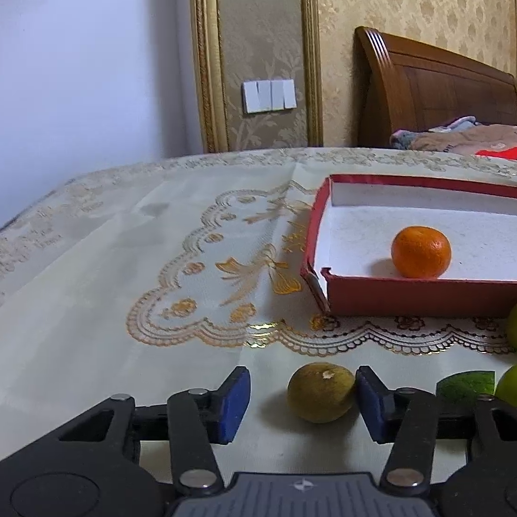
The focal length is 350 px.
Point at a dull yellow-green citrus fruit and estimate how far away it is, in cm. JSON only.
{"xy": [320, 389], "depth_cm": 13.7}
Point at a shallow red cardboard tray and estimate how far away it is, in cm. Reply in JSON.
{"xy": [372, 290], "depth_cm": 19.6}
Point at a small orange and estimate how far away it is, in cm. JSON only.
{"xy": [422, 254], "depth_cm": 23.0}
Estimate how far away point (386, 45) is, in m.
1.055
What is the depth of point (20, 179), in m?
0.602
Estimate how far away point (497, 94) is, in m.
1.707
